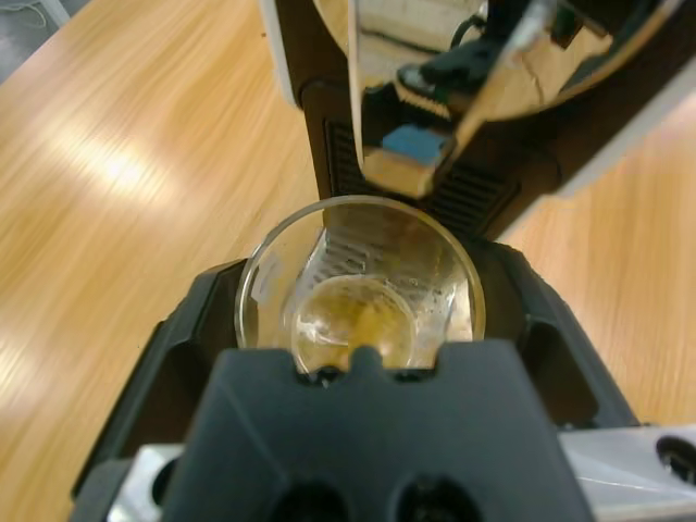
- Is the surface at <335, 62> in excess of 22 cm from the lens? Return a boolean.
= false
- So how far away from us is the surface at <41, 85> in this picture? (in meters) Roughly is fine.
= 0.26
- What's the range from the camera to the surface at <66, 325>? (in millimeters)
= 197
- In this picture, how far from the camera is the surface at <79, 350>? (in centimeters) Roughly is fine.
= 19
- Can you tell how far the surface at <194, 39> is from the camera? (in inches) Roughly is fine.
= 11
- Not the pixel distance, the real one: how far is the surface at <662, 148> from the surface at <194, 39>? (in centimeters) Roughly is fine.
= 41
